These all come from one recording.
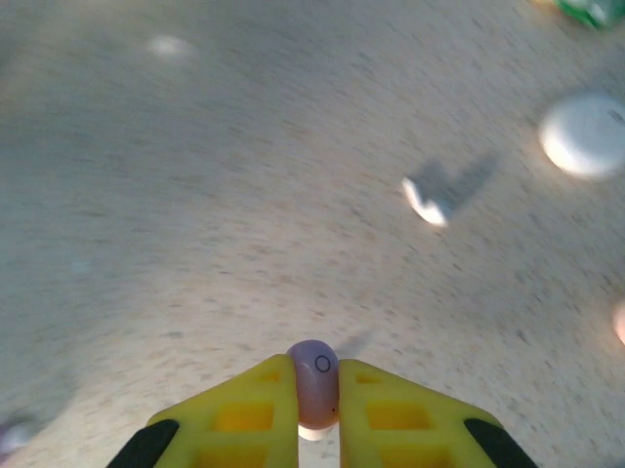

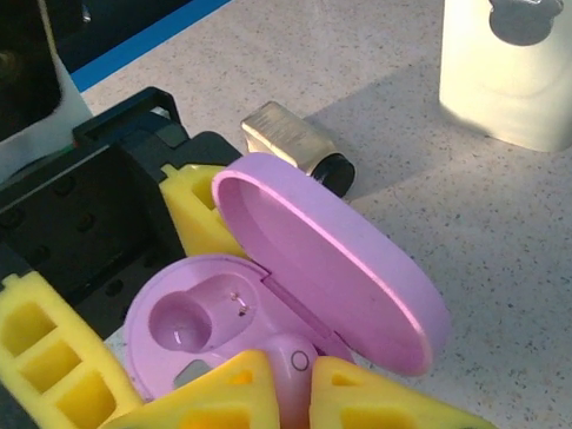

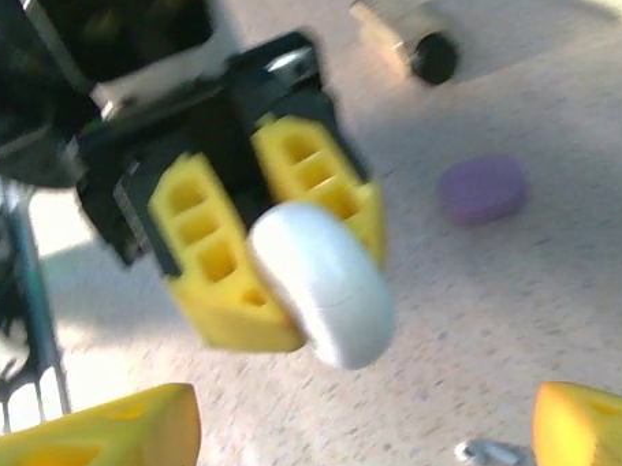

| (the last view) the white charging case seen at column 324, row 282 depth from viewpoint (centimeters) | 12.8 |
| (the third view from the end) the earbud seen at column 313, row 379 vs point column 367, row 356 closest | earbud seen at column 313, row 379 |
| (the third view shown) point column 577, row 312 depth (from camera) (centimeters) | 30.9 |
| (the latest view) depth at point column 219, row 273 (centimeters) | 15.4 |
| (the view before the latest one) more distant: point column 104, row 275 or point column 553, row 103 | point column 553, row 103 |
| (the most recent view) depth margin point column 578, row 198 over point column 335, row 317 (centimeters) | 21.2 |
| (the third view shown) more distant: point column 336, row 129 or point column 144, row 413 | point column 336, row 129 |
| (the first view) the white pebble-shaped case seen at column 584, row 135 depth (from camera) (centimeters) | 20.8 |
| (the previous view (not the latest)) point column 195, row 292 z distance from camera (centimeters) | 11.1 |
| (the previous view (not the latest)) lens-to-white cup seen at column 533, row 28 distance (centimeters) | 30.7 |
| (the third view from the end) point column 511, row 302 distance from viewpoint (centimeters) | 21.0 |
